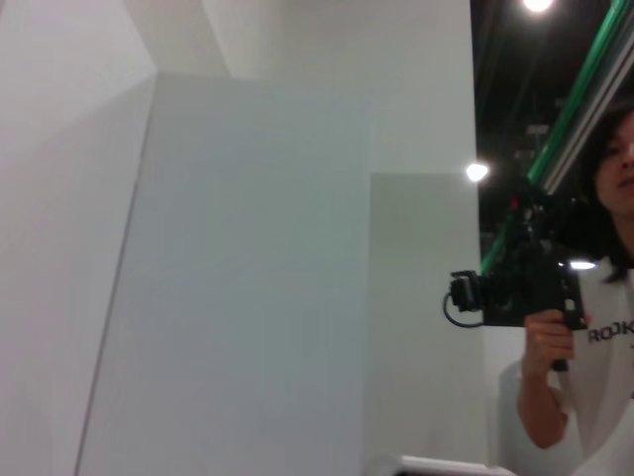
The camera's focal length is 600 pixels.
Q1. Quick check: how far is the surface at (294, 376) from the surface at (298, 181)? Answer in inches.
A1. 13 inches

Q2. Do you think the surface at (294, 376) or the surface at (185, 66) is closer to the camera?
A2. the surface at (294, 376)

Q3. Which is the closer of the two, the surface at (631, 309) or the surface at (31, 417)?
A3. the surface at (31, 417)

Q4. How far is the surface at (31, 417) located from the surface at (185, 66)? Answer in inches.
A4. 32 inches

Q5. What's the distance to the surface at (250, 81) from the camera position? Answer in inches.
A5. 42 inches

